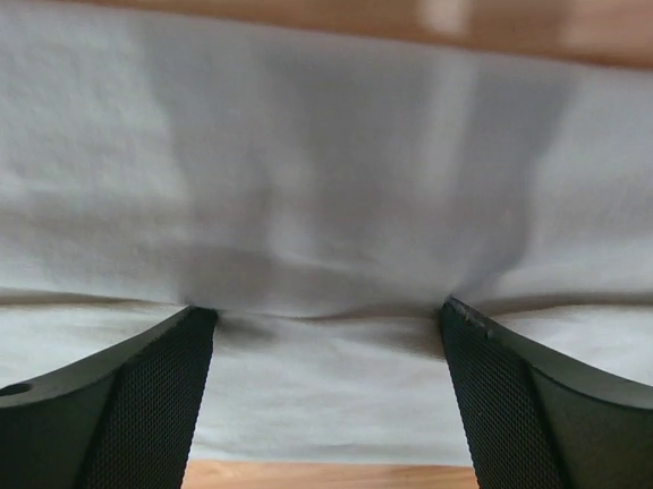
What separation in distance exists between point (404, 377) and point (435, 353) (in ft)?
0.06

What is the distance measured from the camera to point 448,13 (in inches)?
3.62

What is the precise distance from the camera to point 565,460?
72 mm

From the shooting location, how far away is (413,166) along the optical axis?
114 millimetres

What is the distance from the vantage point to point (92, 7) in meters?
0.09

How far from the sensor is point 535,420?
83 mm

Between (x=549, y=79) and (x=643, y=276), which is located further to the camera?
(x=643, y=276)

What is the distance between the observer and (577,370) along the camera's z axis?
87 mm

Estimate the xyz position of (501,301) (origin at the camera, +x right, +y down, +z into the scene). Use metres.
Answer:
(0.059, 0.019, 0.146)

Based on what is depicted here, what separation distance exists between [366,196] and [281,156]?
25 mm

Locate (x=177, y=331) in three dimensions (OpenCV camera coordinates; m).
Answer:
(-0.039, 0.023, 0.116)

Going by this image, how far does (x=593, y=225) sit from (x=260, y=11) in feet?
0.34

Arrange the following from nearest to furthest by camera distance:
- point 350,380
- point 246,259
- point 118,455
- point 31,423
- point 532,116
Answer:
point 31,423, point 118,455, point 532,116, point 246,259, point 350,380

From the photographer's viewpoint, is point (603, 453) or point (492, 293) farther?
point (492, 293)

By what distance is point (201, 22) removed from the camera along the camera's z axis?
0.09 metres

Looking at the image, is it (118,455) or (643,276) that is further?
(643,276)

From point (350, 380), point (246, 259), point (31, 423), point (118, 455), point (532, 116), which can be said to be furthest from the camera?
point (350, 380)

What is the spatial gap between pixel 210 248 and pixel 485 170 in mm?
80

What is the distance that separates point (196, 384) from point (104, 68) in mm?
88

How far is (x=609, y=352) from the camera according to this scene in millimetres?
159

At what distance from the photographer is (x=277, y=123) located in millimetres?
107

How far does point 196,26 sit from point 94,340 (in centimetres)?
11.5

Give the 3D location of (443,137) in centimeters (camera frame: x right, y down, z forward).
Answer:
(2.9, -2.6, 10.8)
